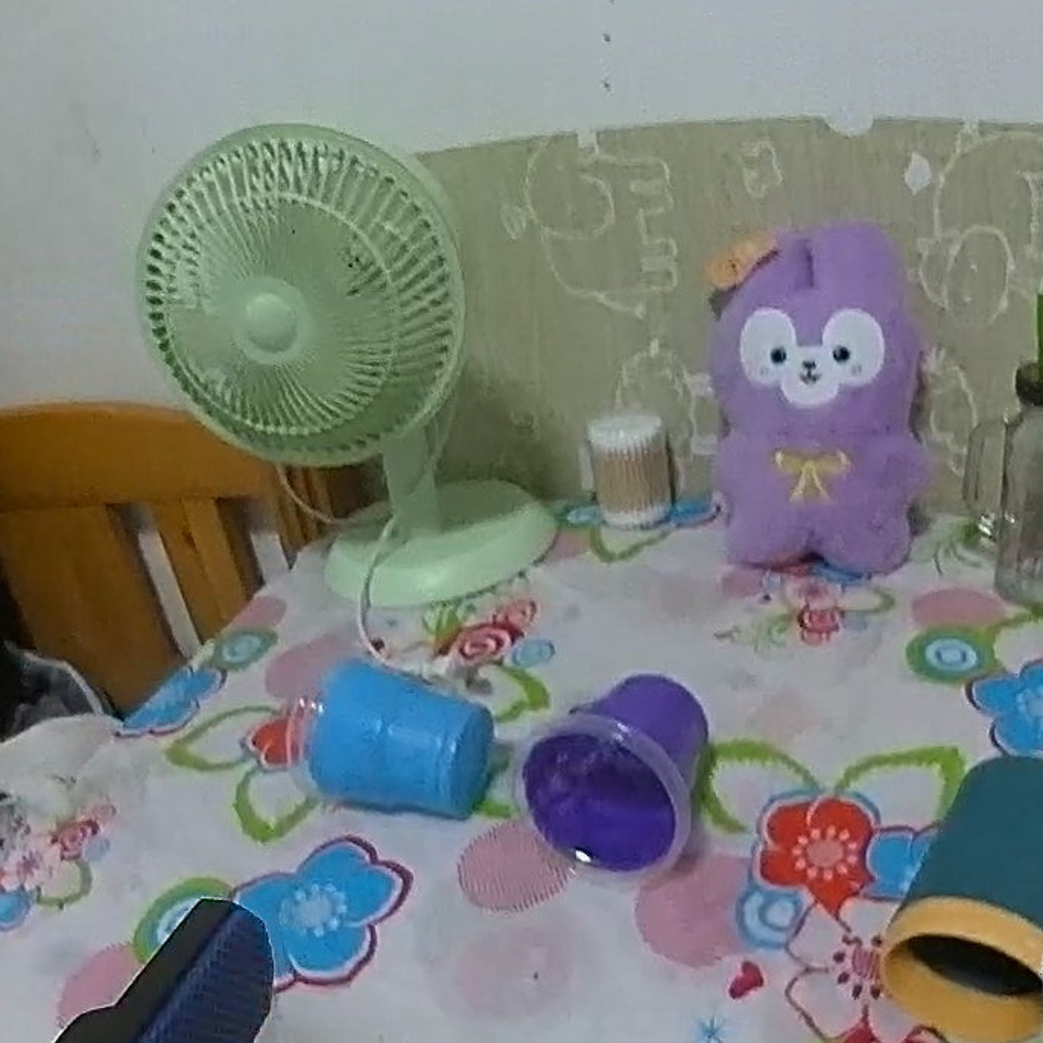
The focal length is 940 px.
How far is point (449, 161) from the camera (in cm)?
61.5
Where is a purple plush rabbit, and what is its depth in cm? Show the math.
Position in the image: (818, 347)
Endpoints: (719, 404), (912, 396)
Apparent span = sqrt((912 - 719)**2 + (404 - 396)**2) = 193 px
Real span ~ 12.3 cm
Depth = focal length * real span / apparent span = 940 * 12.3 / 193 = 59.9 cm
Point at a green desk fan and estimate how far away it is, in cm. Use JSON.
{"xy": [295, 259], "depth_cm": 45.5}
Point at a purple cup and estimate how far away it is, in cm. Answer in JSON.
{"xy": [607, 780], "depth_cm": 43.2}
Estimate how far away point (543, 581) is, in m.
0.62
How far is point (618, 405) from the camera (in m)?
0.69
